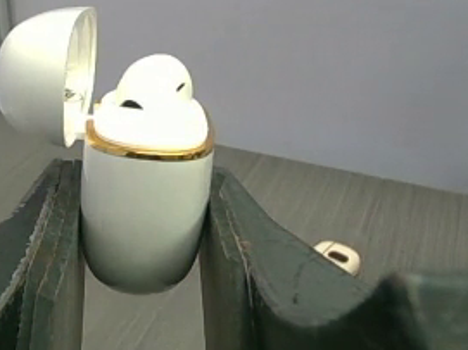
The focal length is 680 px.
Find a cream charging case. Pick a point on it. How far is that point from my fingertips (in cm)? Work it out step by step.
Where the fingertips would meet: at (143, 180), depth ≈ 14.9 cm
Cream charging case: at (151, 152), depth ≈ 10.6 cm
Ahead = object depth - fingertip depth = 10.6 - 14.9 = -4.3 cm
Right of the fingertips ≈ 0.2 cm
Down from the fingertips ≈ -0.9 cm
Total distance = sqrt(ahead^2 + right^2 + down^2) = sqrt((-4.3)^2 + 0.2^2 + (-0.9)^2) = 4.4 cm
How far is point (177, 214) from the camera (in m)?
0.112
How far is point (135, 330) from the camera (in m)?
0.572
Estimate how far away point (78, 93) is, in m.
0.140
